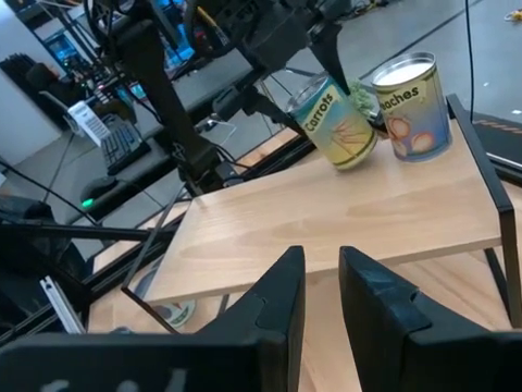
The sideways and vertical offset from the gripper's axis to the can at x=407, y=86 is 4 inches right and 1 inch up.
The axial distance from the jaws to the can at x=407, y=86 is 10 inches.
